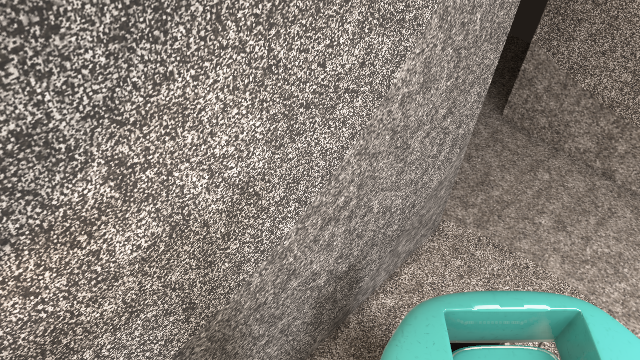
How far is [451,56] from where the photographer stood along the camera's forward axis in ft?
6.391

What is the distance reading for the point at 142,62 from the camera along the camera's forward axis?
934mm

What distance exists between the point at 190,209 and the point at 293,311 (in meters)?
1.031

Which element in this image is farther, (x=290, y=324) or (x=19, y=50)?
(x=290, y=324)

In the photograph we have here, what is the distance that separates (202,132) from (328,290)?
1369 millimetres

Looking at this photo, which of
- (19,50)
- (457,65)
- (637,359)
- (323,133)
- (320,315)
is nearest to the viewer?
(19,50)

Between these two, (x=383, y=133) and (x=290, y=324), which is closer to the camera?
(x=383, y=133)

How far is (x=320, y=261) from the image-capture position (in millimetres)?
2102

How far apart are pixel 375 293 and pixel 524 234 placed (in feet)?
3.271

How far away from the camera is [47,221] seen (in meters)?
0.972

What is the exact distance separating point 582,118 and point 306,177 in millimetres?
2557

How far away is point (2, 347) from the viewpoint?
3.487 feet

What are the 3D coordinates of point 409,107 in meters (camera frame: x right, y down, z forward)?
(0.306, -0.248, 1.919)

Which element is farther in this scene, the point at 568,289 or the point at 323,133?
the point at 568,289

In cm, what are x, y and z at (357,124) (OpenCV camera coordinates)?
(11.3, -16.7, 168.6)

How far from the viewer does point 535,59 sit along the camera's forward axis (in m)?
3.521

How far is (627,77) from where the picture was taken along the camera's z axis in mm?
3181

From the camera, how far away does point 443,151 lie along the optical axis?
8.212 ft

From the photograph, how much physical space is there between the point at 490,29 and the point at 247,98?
1247mm

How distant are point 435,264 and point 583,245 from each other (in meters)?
0.904

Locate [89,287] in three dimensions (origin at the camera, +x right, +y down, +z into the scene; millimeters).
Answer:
(-476, 222, 1159)

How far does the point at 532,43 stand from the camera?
347.7 centimetres

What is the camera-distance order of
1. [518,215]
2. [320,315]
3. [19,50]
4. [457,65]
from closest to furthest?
[19,50] < [457,65] < [320,315] < [518,215]
